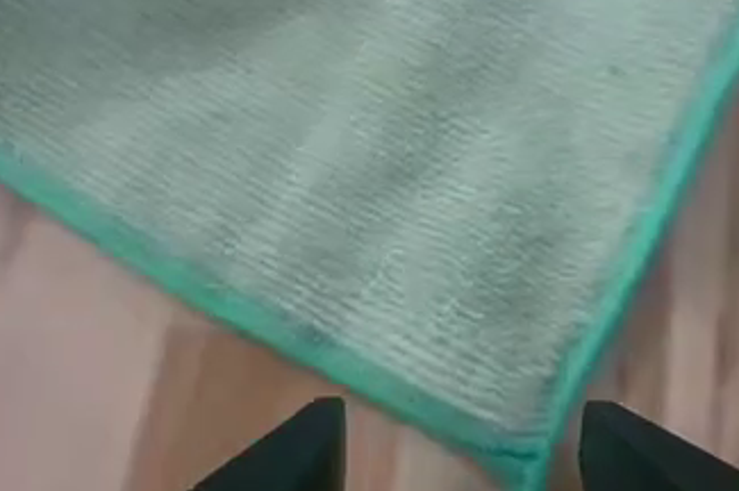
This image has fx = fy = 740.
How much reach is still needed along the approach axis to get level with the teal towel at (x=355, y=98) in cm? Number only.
4.9
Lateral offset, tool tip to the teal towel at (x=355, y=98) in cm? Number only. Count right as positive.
-2.1
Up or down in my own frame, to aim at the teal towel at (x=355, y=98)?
up
